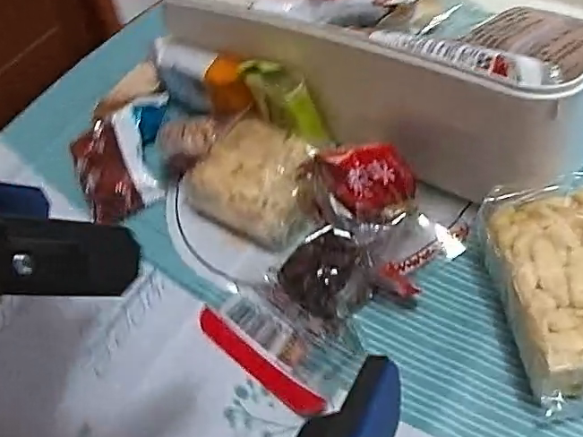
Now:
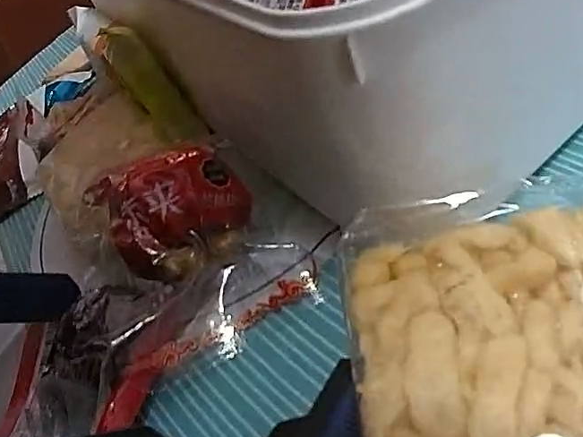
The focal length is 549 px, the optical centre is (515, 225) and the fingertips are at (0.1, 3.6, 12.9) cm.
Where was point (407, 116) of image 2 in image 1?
[560, 138]
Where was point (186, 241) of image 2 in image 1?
[394, 199]
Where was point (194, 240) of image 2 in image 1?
[398, 199]
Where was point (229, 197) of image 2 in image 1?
[409, 176]
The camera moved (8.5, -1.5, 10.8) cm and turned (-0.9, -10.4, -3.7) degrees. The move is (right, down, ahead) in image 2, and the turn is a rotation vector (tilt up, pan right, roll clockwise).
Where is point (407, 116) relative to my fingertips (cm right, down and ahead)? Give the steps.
Match in image 1: (560, 138)
Lens distortion: small
Without the rotation = (560, 138) rotated by (0.9, 10.4, 3.7) degrees = (669, 133)
Parallax in x = 669 - 407 = 262 px
Pixels from centre = 669 - 515 = 154 px
Depth = (focal length · move right - pixels from centre · move ahead) / parallax = (549 · 8.5 - 154 · 10.8) / 262 = (4666.5 - 1663.2) / 262 = 3003.3 / 262 = 11.5 cm
Right of the camera = (x - centre x) · depth / focal length = (407 - 515) · 11.5 / 549 = -2.3 cm
Down from the camera = (y - centre y) · depth / focal length = (116 - 225) · 11.5 / 549 = -2.3 cm
From the fingertips = (right, down, depth) - fingertips = (-2.3, -2.3, 11.5) - (0.1, 3.6, 12.9) = (-2.4, -5.9, -1.4) cm
Would closing now pinch that exact spot? no
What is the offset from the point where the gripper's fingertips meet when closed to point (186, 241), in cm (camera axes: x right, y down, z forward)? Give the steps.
Match in image 1: (394, 199)
Lens distortion: too large to triangulate
Estimated depth ≈ 13.7 cm
Right of the camera ≈ -9.4 cm
Down from the camera ≈ 0.5 cm
From the fingertips = (right, down, depth) - fingertips = (-9.4, 0.5, 13.7) - (0.1, 3.6, 12.9) = (-9.5, -3.1, 0.8) cm
Would closing now pinch that exact spot? no
